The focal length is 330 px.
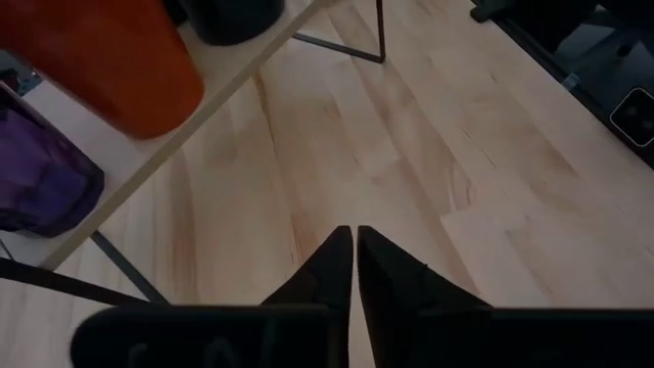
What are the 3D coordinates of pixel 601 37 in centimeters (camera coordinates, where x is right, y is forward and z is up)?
(32.4, 38.9, 17.8)

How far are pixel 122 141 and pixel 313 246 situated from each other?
188mm

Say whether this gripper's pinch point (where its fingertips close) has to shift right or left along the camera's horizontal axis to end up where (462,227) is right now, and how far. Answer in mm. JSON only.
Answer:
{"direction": "right", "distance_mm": 115}

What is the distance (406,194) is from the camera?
33.9cm

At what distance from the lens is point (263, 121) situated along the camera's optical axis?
0.438 metres

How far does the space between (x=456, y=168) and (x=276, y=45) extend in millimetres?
213

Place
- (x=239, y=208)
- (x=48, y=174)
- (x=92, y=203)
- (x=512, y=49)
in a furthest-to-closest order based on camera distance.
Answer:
1. (x=512, y=49)
2. (x=239, y=208)
3. (x=92, y=203)
4. (x=48, y=174)

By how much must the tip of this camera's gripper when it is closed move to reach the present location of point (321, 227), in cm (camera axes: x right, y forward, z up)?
(-1.8, 23.0, -2.2)

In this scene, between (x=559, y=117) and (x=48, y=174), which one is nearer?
(x=48, y=174)

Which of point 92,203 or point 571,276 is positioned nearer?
point 92,203

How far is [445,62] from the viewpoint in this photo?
16.73 inches

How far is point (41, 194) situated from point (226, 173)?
0.700 ft

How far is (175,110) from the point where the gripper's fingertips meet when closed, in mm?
191

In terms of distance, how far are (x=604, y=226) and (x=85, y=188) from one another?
0.408 m

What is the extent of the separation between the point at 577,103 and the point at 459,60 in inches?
5.57

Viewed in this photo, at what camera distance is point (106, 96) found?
20.2cm

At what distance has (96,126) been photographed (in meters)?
0.268

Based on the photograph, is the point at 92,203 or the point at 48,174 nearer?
the point at 48,174

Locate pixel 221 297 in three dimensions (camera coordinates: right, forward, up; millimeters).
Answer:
(-106, 323, -108)

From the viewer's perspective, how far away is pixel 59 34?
0.164 metres

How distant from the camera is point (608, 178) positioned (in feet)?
1.000

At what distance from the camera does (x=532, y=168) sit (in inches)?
12.82

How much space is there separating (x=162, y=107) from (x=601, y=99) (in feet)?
1.387

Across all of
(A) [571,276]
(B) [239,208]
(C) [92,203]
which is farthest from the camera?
(B) [239,208]

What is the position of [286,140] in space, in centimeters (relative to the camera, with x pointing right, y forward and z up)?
(-5.3, 41.2, 5.8)

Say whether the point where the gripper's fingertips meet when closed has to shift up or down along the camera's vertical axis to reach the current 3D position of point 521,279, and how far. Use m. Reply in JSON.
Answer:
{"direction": "down", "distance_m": 0.059}

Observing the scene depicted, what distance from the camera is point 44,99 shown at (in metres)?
0.305
